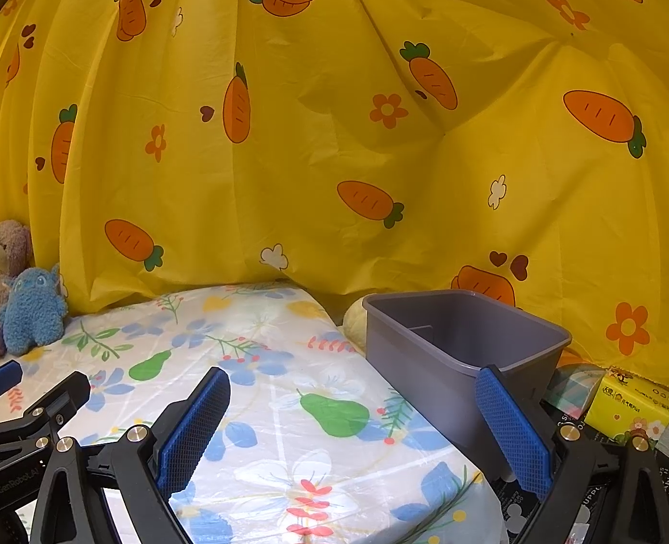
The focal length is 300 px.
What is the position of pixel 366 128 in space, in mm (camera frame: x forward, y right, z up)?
(609, 68, 322)

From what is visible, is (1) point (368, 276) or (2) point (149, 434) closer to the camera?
(2) point (149, 434)

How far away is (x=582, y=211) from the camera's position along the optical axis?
1.148ft

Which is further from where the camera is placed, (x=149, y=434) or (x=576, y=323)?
(x=576, y=323)

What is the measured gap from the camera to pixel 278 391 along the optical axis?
1.094 feet

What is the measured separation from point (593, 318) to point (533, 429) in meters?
0.46

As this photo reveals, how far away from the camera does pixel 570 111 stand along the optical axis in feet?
1.04

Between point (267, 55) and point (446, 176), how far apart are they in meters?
0.50

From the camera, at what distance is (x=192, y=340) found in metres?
0.45

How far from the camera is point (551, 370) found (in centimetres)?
29.4

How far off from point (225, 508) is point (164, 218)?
566 mm

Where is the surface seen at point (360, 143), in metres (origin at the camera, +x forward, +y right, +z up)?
(0.629, 0.056, 0.291)

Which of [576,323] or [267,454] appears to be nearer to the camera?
[267,454]

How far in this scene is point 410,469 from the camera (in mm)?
217

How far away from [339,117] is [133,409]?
25.91 inches

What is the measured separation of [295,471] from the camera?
0.22m

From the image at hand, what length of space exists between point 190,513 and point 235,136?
54.6 cm

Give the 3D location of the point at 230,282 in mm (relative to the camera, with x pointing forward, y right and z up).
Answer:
(626, -227, -21)

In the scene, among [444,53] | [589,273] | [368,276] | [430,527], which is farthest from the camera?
[368,276]

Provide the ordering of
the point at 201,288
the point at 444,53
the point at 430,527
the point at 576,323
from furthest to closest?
the point at 201,288 → the point at 444,53 → the point at 576,323 → the point at 430,527

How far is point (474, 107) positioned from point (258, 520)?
72.5cm

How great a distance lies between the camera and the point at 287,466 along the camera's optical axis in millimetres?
227

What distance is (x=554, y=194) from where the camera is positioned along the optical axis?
0.39 m
